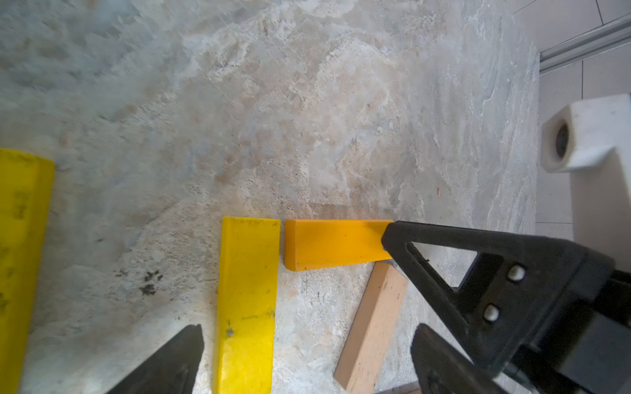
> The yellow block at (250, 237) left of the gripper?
Yes.
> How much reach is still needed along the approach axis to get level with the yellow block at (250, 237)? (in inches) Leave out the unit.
1.4
